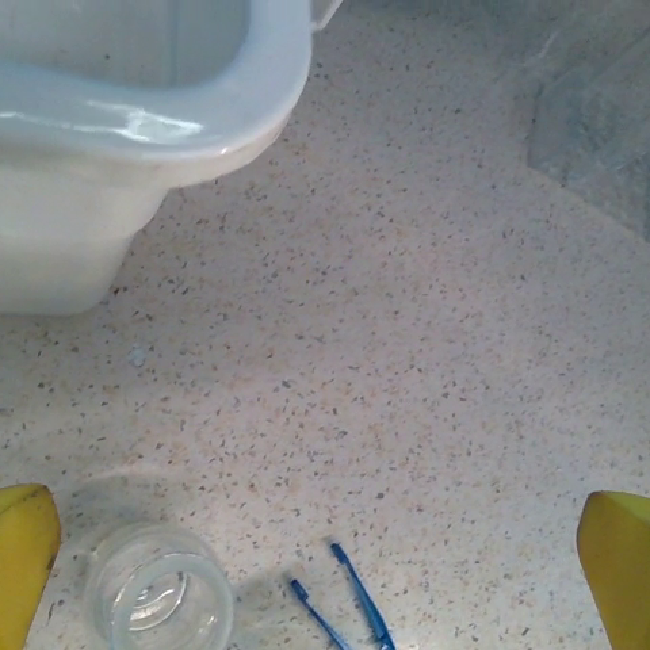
Only counting the approach direction, the blue tweezers is forward of the fingertip plane by 8.6 centimetres.
Compared with the jaws, the blue tweezers is off to the right.
Per the wrist feed, pointing the jaws at the blue tweezers needs a move down.
